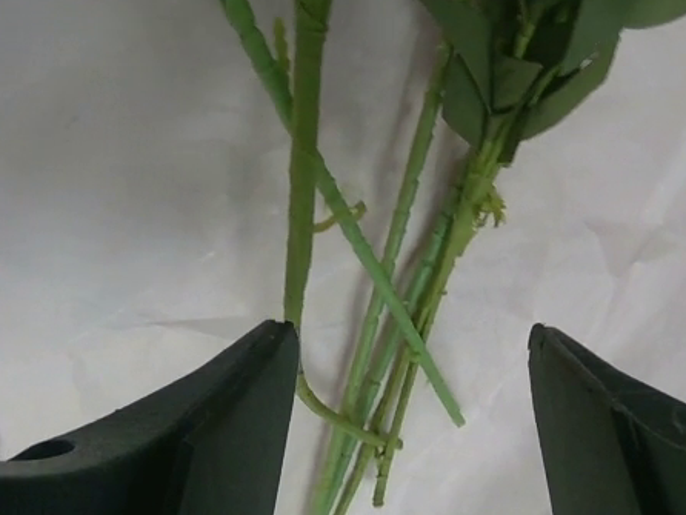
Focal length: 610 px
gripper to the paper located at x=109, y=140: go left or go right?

left

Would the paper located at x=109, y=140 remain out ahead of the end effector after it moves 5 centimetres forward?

No

